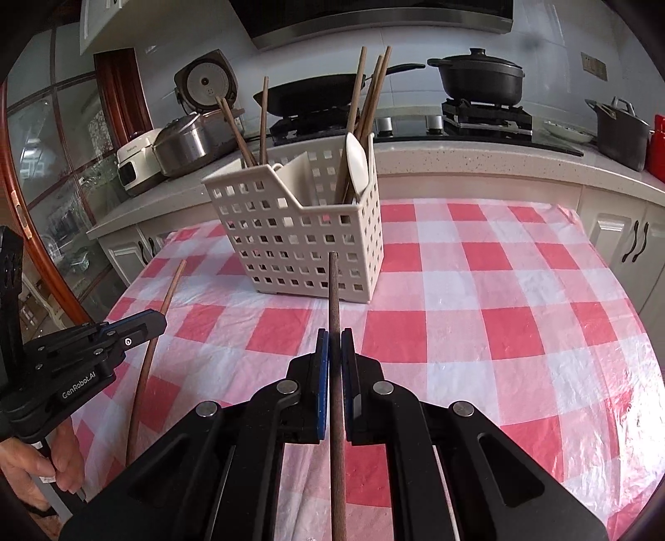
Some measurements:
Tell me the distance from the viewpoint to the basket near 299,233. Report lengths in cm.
21.8 centimeters
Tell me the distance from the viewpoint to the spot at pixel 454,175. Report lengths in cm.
36.5 centimeters
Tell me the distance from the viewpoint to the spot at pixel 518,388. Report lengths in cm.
14.9 centimeters
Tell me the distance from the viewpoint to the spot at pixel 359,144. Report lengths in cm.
19.7 centimeters
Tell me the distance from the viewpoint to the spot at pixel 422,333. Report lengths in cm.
21.3 centimeters
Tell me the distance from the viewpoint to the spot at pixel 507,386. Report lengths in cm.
15.3 centimeters
